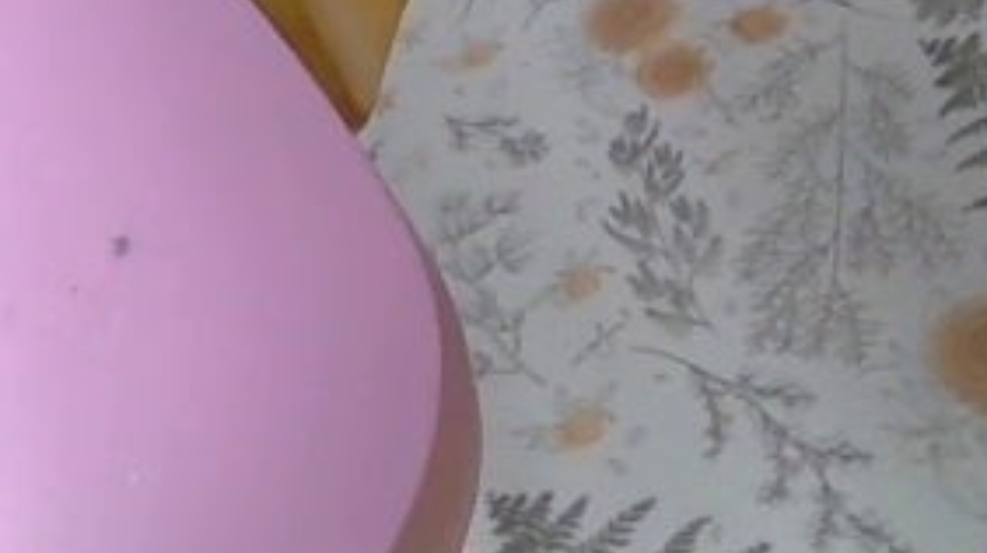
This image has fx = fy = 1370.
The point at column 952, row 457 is 0.0 cm above the table.
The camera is 37.3 cm above the table.
